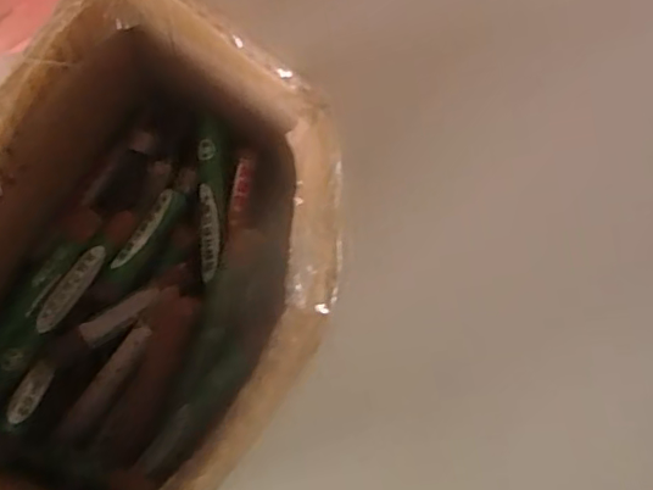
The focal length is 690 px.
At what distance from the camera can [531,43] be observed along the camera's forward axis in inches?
24.96

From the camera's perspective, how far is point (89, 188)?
1.006 feet

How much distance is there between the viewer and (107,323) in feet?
0.932

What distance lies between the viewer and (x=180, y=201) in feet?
0.981

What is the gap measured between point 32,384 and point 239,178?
5.11 inches

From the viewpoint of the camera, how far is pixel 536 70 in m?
0.641

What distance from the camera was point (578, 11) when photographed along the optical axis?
63.5cm

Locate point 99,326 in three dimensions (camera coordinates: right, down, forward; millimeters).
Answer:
(-98, 35, 283)

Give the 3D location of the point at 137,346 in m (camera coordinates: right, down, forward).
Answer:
(-0.081, 0.043, 0.283)

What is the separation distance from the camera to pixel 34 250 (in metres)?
0.292

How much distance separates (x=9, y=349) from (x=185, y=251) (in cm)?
8.6

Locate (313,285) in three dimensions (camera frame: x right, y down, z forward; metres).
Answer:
(-0.005, 0.014, 0.229)

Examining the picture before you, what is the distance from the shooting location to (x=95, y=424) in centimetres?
29.2

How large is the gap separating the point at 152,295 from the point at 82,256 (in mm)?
36

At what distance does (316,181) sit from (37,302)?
0.136 metres

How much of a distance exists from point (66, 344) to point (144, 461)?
6.3 centimetres

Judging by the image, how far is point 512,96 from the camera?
0.626 m

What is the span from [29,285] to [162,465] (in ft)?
0.314
